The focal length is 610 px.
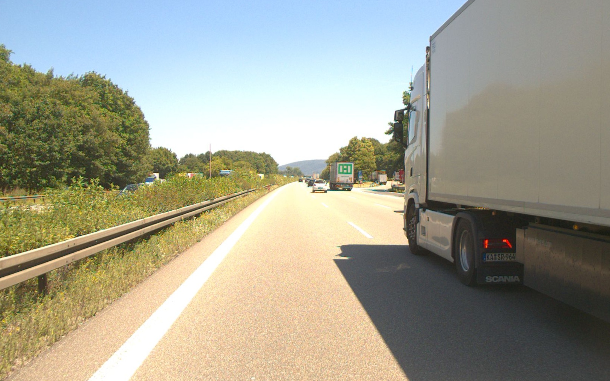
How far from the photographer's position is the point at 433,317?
22.4 feet

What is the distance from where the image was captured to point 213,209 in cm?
2281

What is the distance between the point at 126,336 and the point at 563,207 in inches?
173

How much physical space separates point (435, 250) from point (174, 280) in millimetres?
4757

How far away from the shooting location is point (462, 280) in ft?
30.8

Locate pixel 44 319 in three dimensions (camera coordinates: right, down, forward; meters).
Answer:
(-2.60, 1.23, 6.08)

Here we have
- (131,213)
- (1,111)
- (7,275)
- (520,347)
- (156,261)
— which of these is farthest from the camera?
(1,111)

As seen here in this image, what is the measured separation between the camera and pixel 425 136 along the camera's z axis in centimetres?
1209

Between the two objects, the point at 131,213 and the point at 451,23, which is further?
the point at 131,213

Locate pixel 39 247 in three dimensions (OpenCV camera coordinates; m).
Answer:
(-3.25, 0.66, 7.44)

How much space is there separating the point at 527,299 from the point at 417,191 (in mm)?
5480

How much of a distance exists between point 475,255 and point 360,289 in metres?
1.69

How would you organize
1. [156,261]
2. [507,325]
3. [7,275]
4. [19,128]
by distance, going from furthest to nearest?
1. [19,128]
2. [156,261]
3. [507,325]
4. [7,275]

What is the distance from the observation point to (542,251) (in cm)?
725

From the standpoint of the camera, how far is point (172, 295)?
7897mm

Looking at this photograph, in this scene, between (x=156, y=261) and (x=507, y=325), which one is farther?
(x=156, y=261)

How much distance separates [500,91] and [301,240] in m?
8.52

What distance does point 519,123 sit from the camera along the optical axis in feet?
22.9

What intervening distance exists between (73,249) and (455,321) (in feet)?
16.1

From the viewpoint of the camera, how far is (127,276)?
29.4 feet

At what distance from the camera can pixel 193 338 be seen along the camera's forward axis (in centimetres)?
599

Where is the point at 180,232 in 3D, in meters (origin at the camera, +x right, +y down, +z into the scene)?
(-3.04, 0.98, 14.82)

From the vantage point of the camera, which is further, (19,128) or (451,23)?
(19,128)
